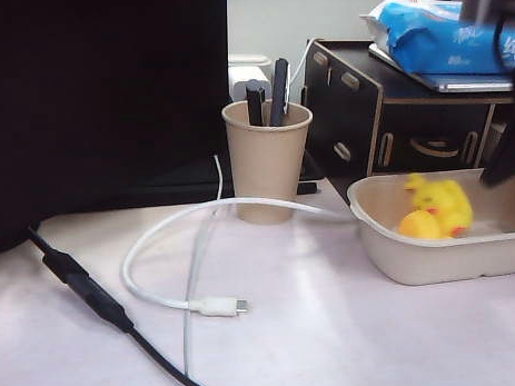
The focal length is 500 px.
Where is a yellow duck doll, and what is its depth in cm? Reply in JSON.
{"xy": [441, 216], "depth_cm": 40.8}
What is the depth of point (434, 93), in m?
0.428
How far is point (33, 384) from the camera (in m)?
0.288
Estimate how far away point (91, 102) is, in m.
0.337
